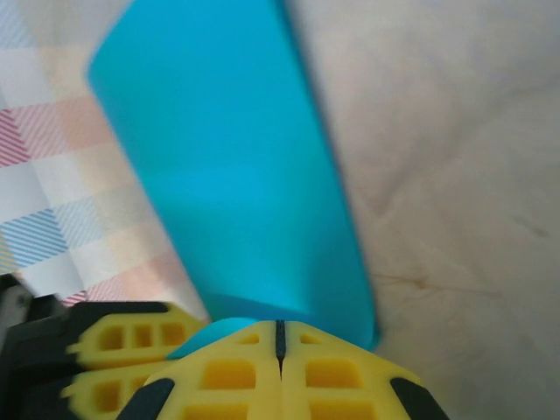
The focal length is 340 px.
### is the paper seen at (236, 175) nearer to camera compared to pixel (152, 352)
Yes.

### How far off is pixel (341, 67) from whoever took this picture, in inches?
Roughly 2.5 inches.

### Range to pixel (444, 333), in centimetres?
Roughly 6.7 centimetres.

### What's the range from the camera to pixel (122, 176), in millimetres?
Roughly 192 millimetres.

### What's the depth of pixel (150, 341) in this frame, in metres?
Roughly 0.144 metres.

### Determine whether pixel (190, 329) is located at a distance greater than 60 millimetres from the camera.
Yes.

